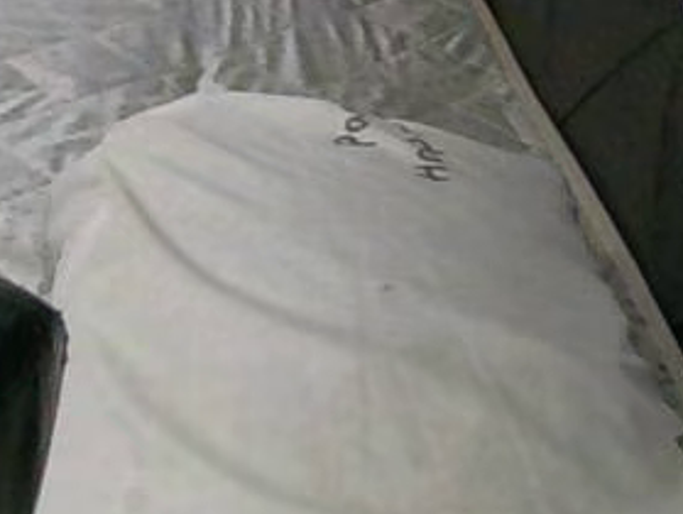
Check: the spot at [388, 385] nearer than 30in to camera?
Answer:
yep
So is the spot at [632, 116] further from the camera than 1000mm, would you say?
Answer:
nope
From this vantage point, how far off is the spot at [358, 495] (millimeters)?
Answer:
361mm
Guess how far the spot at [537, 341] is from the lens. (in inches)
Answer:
17.5in
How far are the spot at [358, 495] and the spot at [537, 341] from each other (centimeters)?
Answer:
12.6cm
